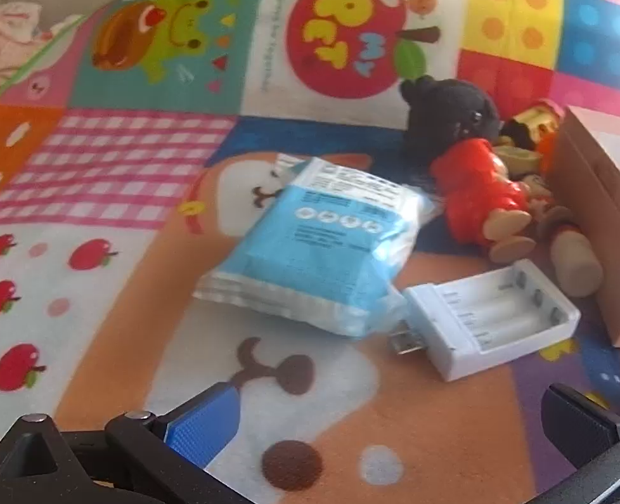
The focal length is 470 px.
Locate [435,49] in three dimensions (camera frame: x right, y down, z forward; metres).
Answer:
(0.115, -0.198, 0.416)

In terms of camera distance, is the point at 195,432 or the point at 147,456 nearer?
the point at 147,456

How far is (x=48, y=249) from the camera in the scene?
0.276m

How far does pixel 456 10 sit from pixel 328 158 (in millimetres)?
204

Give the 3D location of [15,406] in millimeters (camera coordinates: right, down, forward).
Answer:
(-139, 67, 179)

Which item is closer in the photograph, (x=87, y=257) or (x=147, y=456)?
(x=147, y=456)

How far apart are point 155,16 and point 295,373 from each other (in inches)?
16.68

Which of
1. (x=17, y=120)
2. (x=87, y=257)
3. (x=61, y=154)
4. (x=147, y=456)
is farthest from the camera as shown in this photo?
(x=17, y=120)

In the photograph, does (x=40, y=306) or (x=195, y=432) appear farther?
(x=40, y=306)

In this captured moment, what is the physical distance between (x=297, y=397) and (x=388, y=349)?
4.9 cm

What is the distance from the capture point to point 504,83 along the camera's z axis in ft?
1.372

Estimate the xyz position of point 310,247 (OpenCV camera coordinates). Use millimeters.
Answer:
(0, -2, 209)

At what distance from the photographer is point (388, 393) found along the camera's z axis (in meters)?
0.192

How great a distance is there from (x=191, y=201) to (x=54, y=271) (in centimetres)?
10.6

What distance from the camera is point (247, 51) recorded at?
43.5cm

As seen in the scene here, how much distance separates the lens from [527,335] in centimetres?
20.3

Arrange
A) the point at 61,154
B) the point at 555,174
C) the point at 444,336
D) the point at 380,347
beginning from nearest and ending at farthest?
the point at 444,336
the point at 380,347
the point at 555,174
the point at 61,154

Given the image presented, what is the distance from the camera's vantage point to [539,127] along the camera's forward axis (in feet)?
1.215

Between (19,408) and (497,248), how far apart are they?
0.857ft

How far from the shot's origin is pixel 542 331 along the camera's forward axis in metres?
0.204

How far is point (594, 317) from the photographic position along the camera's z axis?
220 millimetres

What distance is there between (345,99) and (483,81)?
0.449 ft

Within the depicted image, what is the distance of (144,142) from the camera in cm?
40.9
